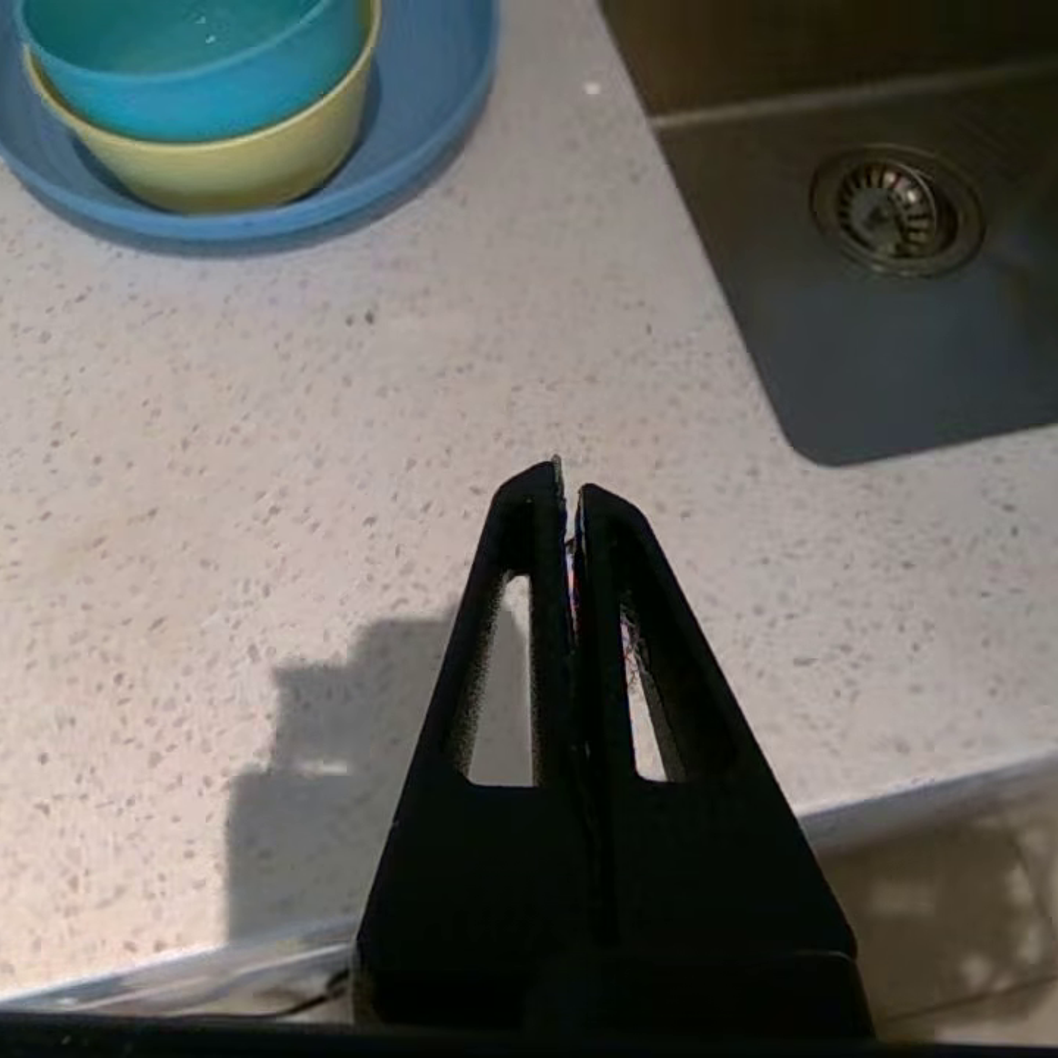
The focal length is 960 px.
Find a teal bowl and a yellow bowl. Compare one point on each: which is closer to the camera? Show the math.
Teal bowl: at (180, 85), depth ≈ 28.9 cm
Yellow bowl: at (238, 174), depth ≈ 31.9 cm
Comparison: 28.9 < 31.9
Answer: teal bowl
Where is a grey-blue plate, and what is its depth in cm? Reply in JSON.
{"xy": [435, 60], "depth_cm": 37.4}
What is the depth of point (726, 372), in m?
0.33
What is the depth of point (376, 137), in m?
0.36
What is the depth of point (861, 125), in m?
0.68
